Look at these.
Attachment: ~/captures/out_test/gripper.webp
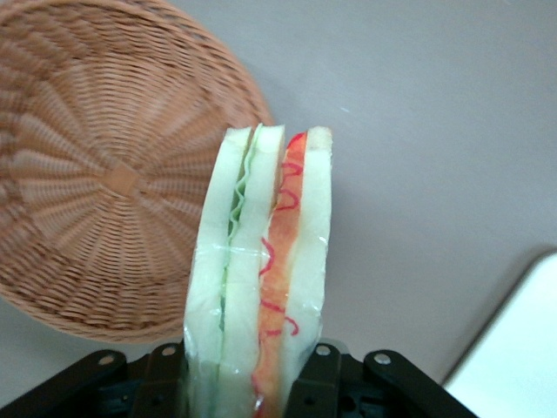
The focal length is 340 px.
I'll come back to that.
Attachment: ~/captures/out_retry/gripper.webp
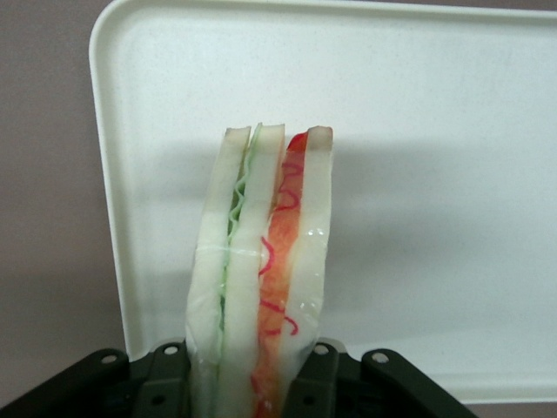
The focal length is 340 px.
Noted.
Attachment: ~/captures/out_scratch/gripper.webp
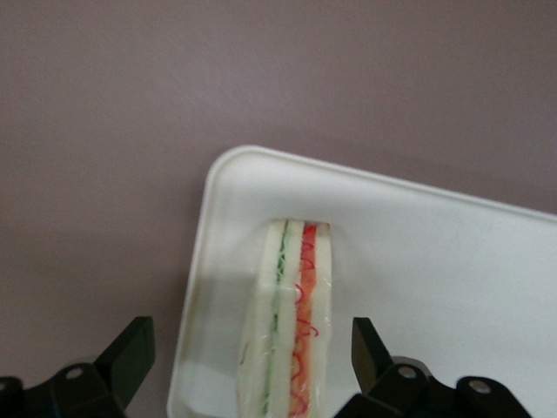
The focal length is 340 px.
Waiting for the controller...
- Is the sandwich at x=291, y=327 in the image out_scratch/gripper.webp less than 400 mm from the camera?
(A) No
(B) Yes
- (B) Yes
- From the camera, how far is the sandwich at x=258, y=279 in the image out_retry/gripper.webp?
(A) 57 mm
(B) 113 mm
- (B) 113 mm
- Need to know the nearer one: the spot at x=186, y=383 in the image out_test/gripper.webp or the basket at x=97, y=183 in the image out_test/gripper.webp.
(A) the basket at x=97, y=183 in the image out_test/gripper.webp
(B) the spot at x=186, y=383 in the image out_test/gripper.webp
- (B) the spot at x=186, y=383 in the image out_test/gripper.webp
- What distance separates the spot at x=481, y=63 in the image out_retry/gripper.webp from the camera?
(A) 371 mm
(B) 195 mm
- (B) 195 mm
